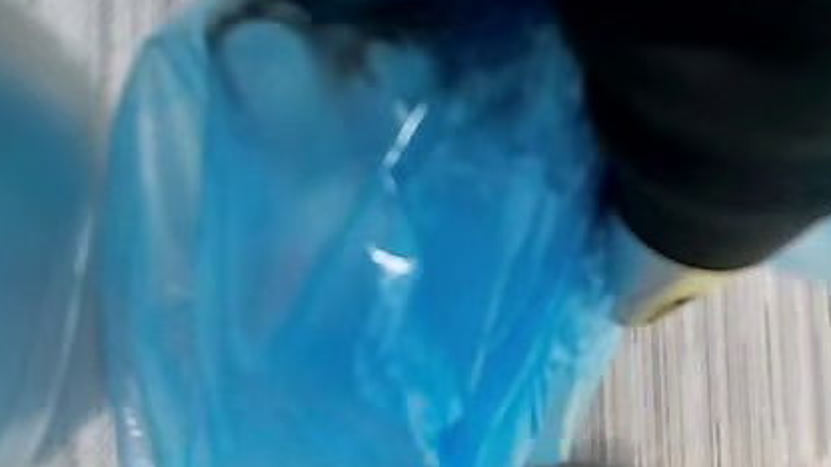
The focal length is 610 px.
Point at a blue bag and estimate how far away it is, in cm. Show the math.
Position in the image: (362, 328)
Edge pixels: (104, 287), (604, 249)
Size in the image = √((604 - 104)² + (287 - 249)²) = 501 px
Physical size ≈ 6.2 cm
Distance from the camera = focal length × physical size / size in the image = 610 × 6.2 / 501 = 7.5 cm
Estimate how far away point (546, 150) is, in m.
0.079
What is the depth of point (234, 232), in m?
0.078
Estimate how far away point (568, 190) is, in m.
0.082
